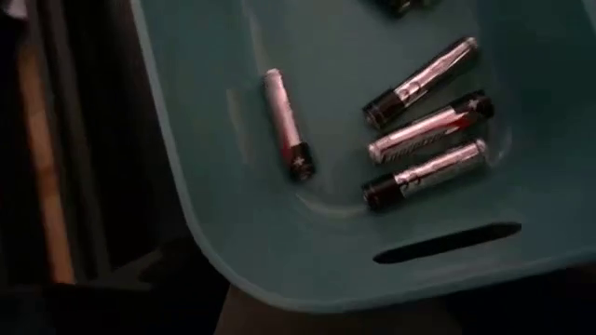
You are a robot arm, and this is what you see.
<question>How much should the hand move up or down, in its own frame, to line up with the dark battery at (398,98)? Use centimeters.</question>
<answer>4.2 cm up</answer>
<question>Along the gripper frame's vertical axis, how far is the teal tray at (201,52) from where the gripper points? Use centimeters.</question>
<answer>5.8 cm up</answer>
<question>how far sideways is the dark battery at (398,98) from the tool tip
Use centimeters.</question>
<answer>2.6 cm right</answer>
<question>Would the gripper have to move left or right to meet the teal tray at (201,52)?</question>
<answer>Left</answer>
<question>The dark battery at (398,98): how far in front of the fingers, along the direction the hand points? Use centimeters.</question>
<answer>Approx. 1.7 cm</answer>
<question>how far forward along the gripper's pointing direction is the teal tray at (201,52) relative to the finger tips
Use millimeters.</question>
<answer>Approx. 8 mm</answer>
